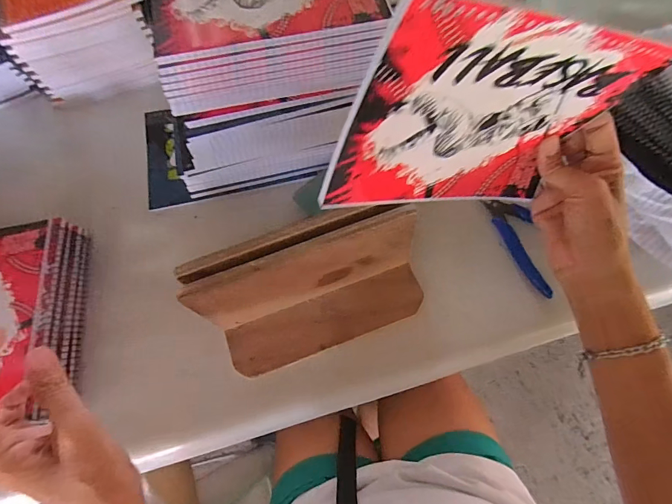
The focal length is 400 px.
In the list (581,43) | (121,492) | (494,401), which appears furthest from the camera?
(494,401)

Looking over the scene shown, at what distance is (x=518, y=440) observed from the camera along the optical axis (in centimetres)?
108.2

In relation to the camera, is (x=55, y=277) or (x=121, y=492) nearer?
(x=121, y=492)

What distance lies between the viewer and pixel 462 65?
8.48 inches

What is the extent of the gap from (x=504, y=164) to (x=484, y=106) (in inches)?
3.12

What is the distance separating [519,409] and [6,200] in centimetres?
119.4

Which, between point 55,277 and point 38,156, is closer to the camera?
point 55,277

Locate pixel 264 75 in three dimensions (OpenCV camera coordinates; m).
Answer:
(-0.061, -0.151, 0.342)

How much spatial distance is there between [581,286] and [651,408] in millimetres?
97

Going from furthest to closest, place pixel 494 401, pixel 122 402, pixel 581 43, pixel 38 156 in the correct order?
pixel 494 401 > pixel 38 156 > pixel 122 402 > pixel 581 43

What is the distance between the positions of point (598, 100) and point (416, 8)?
178mm

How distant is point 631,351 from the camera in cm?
28.9

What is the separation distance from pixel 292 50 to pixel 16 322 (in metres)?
0.347

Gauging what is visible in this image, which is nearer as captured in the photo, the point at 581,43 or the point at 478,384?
the point at 581,43

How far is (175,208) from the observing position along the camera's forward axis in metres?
0.458

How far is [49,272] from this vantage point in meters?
0.389

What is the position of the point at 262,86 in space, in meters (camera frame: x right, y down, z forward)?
(-0.064, -0.144, 0.349)

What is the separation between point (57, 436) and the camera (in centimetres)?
24.2

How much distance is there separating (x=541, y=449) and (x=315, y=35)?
1137 mm

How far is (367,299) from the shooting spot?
0.402m

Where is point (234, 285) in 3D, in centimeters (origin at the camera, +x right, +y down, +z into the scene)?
(-8.2, 2.7, 32.1)

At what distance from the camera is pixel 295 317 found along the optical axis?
40.1 centimetres

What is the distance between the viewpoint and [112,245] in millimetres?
439
